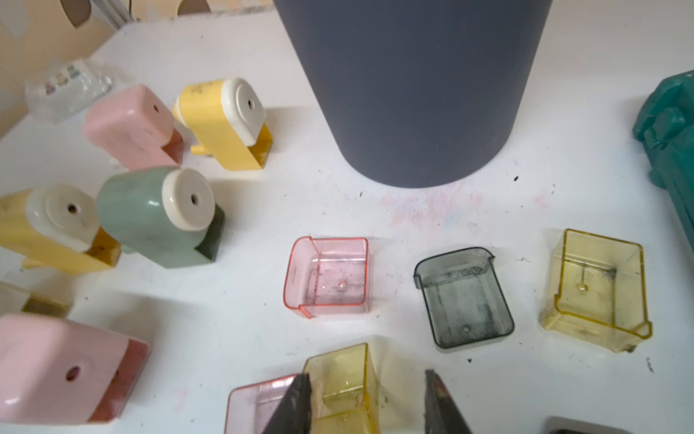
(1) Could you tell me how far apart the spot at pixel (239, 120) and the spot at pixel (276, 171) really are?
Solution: About 6.4cm apart.
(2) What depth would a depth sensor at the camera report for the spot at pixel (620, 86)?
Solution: About 28.0cm from the camera.
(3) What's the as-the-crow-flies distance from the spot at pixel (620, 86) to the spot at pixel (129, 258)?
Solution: I get 53.0cm.
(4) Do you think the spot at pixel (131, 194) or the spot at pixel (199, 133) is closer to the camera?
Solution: The spot at pixel (131, 194).
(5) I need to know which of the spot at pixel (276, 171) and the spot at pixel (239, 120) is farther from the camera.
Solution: The spot at pixel (276, 171), I'd say.
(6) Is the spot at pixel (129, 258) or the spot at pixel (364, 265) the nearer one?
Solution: the spot at pixel (364, 265)
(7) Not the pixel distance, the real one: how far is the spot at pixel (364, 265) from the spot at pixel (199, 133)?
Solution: ~21.3cm
